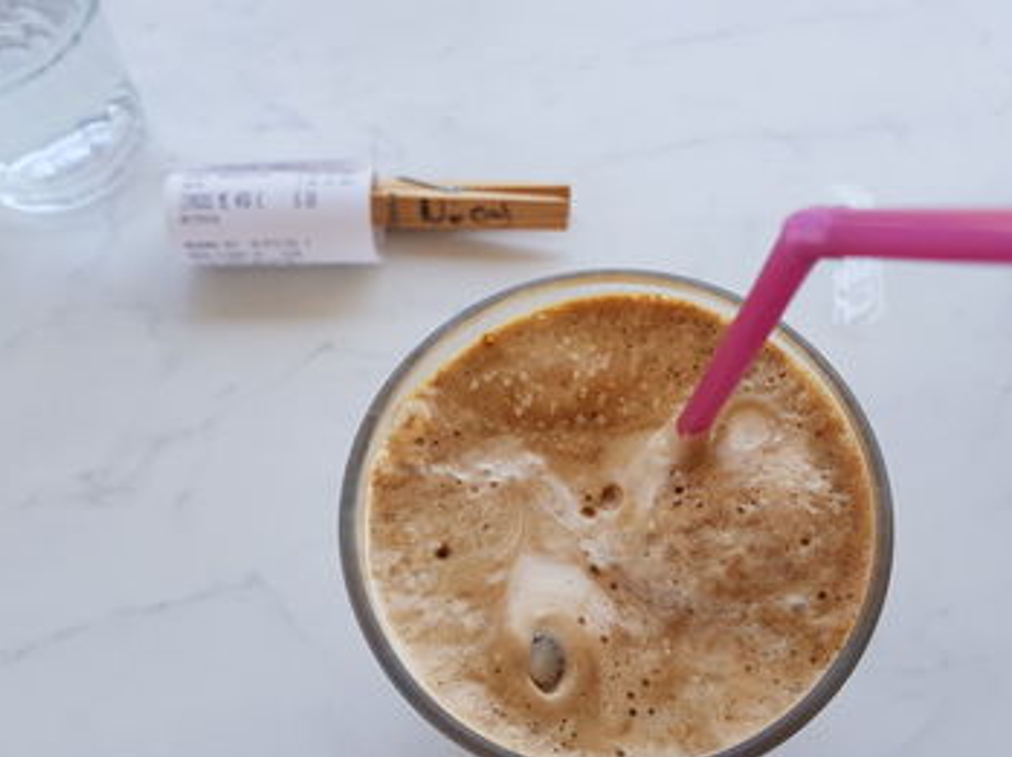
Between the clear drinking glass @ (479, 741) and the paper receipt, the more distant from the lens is the paper receipt.
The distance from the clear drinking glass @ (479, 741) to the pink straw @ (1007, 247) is 11.4 cm.
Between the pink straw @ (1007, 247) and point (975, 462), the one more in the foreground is the pink straw @ (1007, 247).
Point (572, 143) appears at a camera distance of 41.4 cm.
